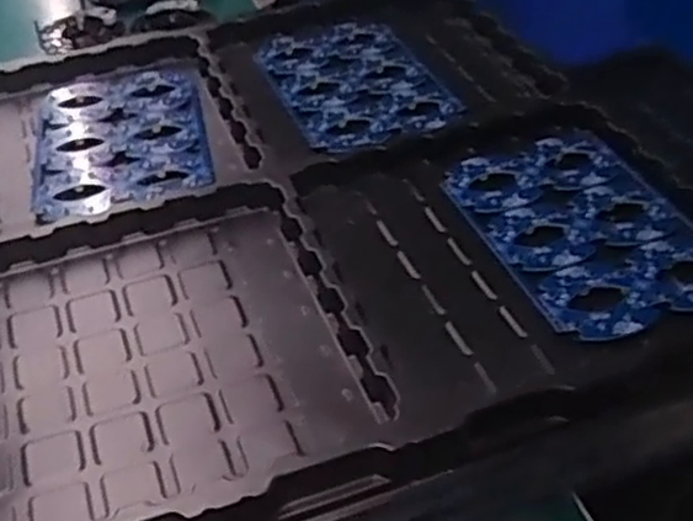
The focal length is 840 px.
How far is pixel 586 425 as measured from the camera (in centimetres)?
48.6

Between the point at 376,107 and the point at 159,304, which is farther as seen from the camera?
the point at 376,107

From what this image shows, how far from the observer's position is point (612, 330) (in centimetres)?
52.4

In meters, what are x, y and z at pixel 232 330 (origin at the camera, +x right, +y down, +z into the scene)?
(-0.075, 0.046, 0.546)

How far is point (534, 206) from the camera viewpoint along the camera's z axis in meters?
0.620

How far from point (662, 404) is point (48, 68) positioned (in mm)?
607

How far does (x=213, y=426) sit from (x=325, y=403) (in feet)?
0.220

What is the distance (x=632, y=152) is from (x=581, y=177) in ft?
0.175

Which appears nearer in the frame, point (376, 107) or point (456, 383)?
point (456, 383)

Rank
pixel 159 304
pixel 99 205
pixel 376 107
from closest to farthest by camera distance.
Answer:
pixel 159 304 < pixel 99 205 < pixel 376 107

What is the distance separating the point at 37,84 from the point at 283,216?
321 mm

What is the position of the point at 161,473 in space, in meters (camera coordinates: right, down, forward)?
(-0.103, 0.119, 0.461)

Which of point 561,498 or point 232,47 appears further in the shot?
point 232,47

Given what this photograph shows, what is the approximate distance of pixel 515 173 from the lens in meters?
0.655

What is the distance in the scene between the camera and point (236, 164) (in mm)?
676

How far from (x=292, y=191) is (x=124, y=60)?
27.7 cm

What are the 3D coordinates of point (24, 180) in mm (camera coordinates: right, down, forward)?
(-262, -65, 676)

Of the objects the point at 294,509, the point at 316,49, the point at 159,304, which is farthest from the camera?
the point at 316,49

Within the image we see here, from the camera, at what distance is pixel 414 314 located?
55.5 cm

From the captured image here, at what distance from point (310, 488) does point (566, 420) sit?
0.152 m

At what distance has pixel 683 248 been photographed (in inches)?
22.82

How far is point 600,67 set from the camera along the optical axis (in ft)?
3.510

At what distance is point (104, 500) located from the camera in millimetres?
445
